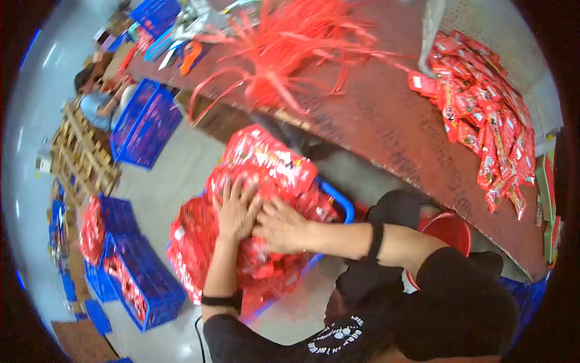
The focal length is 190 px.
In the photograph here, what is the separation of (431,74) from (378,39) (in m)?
0.226

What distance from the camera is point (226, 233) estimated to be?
0.349m

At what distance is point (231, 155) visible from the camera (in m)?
0.507

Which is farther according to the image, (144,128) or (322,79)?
(144,128)

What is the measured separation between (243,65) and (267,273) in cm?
62.4

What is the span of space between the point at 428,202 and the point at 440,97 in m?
0.287

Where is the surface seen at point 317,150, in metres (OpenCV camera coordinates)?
(0.140, -0.105, 0.803)

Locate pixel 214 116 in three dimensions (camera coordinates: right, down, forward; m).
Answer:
(-0.319, -0.260, 0.767)

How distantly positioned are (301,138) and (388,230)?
1.893 ft

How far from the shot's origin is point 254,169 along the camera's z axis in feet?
1.521

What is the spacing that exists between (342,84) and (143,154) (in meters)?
1.347

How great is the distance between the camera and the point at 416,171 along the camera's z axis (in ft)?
1.153

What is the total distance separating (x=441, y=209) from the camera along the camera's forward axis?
0.331m

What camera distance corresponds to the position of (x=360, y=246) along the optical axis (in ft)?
0.849

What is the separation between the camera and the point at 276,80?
16.22 inches

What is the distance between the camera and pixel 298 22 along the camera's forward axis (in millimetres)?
464

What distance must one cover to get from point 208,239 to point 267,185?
0.638 feet

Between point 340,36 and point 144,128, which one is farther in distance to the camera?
point 144,128

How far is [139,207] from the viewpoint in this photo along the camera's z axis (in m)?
1.120

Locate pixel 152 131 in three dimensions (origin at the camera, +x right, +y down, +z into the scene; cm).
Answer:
(-93.9, -30.2, 104.3)
